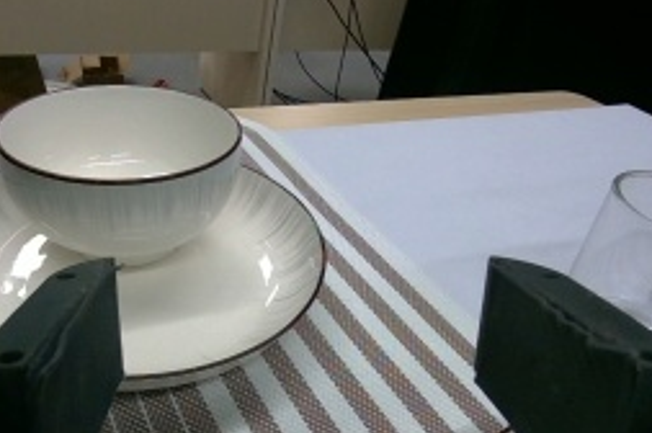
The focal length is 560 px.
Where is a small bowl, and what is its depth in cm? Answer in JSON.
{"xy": [117, 153], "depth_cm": 30.9}
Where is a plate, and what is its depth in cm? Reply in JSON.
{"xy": [212, 300], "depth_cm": 27.3}
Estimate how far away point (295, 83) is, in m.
2.399
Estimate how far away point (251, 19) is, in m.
1.713
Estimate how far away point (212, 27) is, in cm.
168.4
